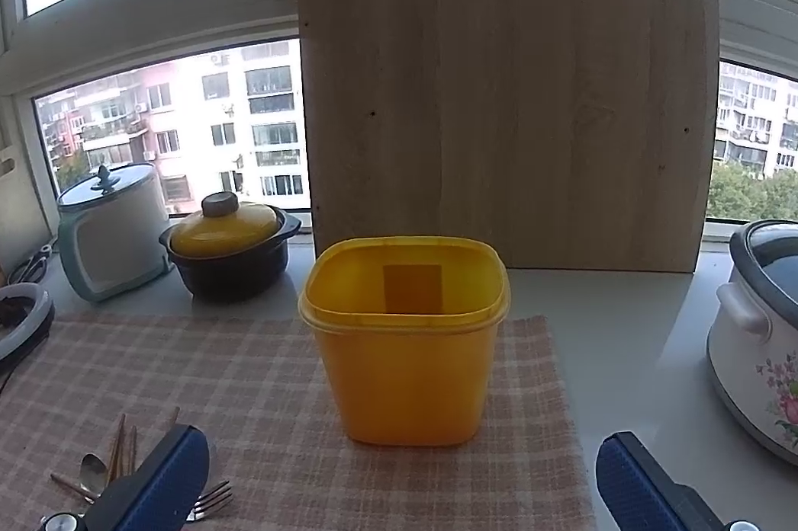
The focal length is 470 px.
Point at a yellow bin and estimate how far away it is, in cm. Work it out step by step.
Pixel: (388, 289)
Opposite edges: (404, 236), (404, 445)
Span in the image = 445 - 236 = 209 px
Real span ≈ 17.3 cm
Depth = focal length × real span / span in the image = 470 × 17.3 / 209 = 38.9 cm
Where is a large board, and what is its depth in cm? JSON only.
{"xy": [532, 107], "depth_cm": 52.8}
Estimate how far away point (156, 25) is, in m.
0.538
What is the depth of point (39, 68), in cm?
56.7
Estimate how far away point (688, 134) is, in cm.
51.5
